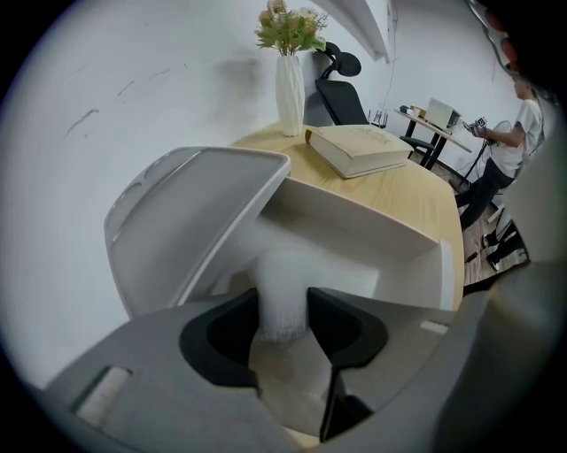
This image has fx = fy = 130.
* **the box @ <354, 229> / pixel <376, 242> distance:** 1.3 inches
* **closer: the box @ <354, 229> or pixel <337, 148>:** the box @ <354, 229>
* **pixel <284, 321>–pixel <377, 231> distance:** 5.3 inches
